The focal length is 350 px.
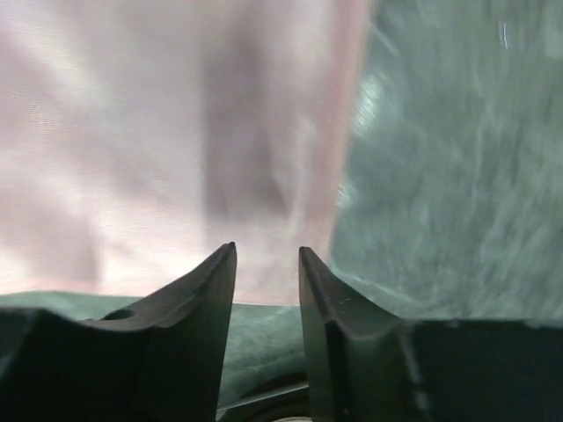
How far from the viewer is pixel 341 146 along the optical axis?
15.3cm

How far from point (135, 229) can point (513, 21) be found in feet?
0.607

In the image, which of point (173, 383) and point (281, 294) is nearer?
point (173, 383)

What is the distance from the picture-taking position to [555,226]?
18.1 centimetres

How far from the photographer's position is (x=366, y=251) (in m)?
0.183

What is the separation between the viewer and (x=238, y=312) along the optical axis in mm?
201

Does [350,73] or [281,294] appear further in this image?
[281,294]

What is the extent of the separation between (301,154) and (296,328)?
112mm

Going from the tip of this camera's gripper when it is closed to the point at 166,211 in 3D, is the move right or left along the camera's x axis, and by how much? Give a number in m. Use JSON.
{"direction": "left", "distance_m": 0.049}

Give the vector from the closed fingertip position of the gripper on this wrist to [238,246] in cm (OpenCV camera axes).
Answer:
(-1.5, 0.0, 2.9)

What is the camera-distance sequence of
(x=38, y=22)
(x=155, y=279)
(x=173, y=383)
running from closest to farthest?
(x=173, y=383) < (x=38, y=22) < (x=155, y=279)

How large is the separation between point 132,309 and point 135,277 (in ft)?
0.374

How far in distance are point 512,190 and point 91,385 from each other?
18.9 centimetres

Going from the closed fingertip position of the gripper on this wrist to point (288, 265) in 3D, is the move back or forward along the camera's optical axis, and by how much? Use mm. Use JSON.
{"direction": "forward", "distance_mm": 36}

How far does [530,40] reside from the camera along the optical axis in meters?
0.135

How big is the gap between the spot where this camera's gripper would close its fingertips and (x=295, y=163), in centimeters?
4.3

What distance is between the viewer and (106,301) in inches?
7.60

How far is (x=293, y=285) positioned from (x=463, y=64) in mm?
132

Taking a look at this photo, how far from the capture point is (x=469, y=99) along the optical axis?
14.5 cm

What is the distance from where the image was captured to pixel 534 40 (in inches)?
5.30

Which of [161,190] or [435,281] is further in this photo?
[435,281]

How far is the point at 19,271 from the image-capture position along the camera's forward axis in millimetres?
180

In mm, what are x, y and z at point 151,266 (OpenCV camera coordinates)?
(-68, 28, 182)

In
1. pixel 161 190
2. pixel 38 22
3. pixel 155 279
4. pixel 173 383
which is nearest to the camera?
pixel 173 383

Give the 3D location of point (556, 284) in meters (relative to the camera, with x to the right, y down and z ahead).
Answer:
(0.164, 0.042, 0.202)

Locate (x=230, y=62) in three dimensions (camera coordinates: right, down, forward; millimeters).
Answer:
(-19, -59, 134)

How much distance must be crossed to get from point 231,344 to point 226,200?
10.1 centimetres
